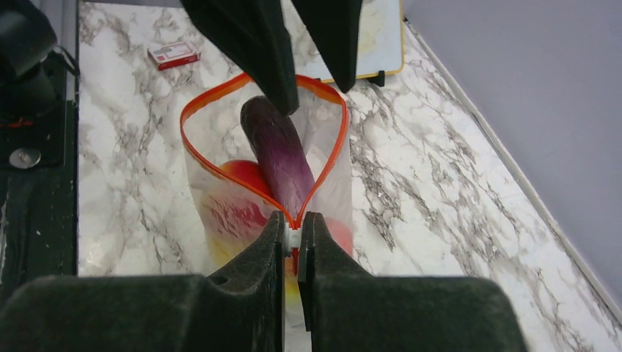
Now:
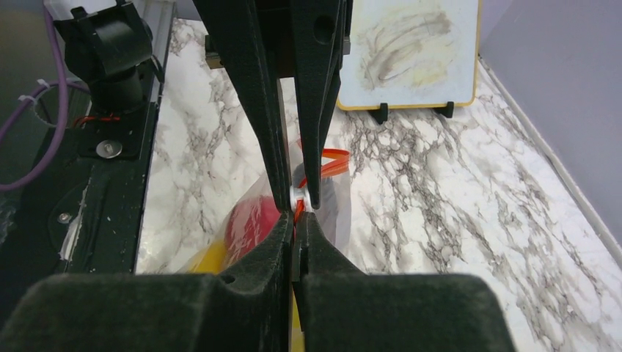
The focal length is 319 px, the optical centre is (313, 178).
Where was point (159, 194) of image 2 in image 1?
[92, 199]
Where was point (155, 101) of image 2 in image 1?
[72, 99]
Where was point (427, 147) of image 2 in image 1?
[364, 117]
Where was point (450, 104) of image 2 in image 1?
[381, 73]
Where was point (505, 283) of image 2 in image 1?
[441, 235]
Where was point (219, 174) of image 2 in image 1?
[156, 170]
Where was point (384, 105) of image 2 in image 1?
[318, 80]
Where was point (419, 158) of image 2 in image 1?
[356, 128]
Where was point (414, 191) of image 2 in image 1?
[354, 161]
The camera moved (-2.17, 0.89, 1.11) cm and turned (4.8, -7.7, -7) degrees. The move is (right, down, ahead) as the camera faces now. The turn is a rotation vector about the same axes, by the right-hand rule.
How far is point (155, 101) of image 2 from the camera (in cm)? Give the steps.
Same point in image 1: (72, 99)
Lens distortion: small
Without the rotation = (72, 99) rotated by (-4.8, 7.7, 7) degrees = (146, 109)
Disparity in x = 146 - 155 = -9 px, too small to triangulate
Depth ≈ 47.7 cm
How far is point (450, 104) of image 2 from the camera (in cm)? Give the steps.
Same point in image 1: (381, 73)
Lens distortion: small
Without the rotation = (381, 73) rotated by (-4.8, 7.7, 7) degrees = (436, 110)
Disparity in x = 436 - 450 = -14 px
Pixels from centre = 436 - 313 = 123 px
Depth = (focal length · move right - pixels from centre · move ahead) / disparity = (319 · (-2.17) - 123 · 1.11) / (-14) = (-692.23 - 136.53) / (-14) = -828.76 / (-14) = 59.2 cm
